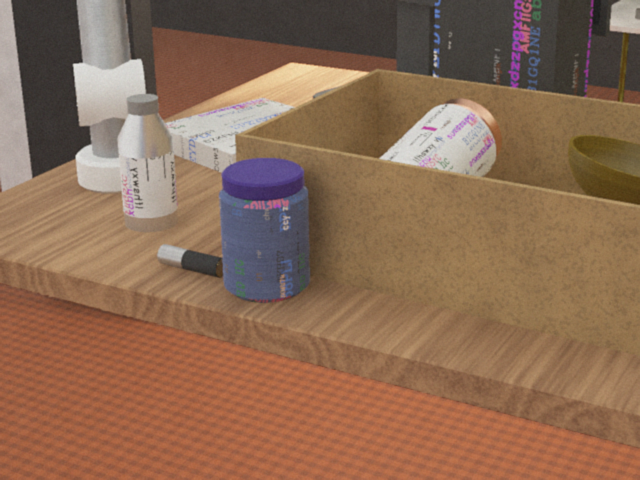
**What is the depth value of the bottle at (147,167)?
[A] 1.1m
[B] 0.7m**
[A] 1.1m

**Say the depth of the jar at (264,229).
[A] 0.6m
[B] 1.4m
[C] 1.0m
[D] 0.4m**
[C] 1.0m

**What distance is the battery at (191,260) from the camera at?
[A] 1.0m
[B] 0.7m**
[A] 1.0m

